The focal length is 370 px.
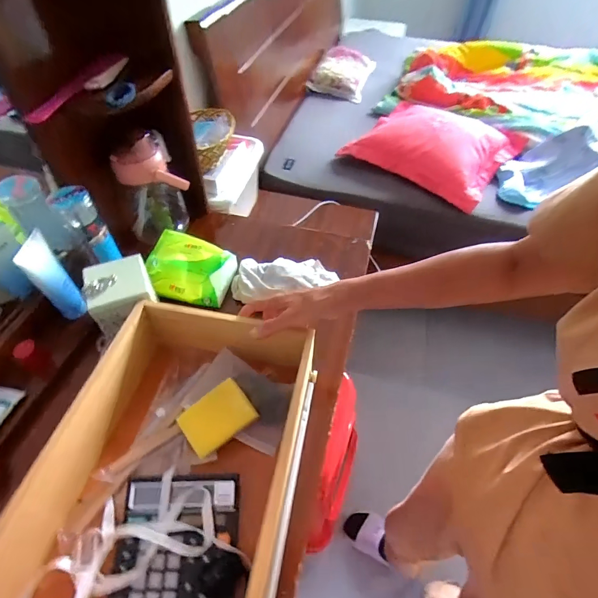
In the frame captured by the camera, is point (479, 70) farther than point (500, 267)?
Yes

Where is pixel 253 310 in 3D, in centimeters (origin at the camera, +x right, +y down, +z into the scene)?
(-6.2, 1.5, 50.2)

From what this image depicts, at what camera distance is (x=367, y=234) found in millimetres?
1075

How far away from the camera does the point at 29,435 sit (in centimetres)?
52.0

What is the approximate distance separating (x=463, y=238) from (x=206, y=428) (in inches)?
45.13

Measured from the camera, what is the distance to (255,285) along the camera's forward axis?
0.62 meters

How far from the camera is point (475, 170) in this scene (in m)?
1.18

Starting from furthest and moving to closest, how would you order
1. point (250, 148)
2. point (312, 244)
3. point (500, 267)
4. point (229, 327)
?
1. point (250, 148)
2. point (312, 244)
3. point (229, 327)
4. point (500, 267)

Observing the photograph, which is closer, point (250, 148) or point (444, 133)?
point (250, 148)

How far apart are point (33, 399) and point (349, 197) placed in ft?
3.29

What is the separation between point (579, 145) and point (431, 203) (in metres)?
0.49

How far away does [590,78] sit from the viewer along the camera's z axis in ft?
5.49

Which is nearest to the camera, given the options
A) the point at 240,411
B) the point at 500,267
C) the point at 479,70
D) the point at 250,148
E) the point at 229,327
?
the point at 500,267

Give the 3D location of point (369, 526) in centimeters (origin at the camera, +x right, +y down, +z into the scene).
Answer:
(20.2, 65.3, 105.7)

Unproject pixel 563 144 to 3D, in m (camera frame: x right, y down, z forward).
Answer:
(0.864, -0.506, 1.204)

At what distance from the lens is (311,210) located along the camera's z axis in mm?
1034

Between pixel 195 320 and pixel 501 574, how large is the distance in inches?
16.89

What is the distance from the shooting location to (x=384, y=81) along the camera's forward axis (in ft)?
6.17

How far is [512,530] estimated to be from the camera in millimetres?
317

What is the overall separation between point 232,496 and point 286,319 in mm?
214

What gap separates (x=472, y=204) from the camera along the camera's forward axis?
1122 millimetres

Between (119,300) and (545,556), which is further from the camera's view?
(119,300)

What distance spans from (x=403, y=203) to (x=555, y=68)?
4.508ft
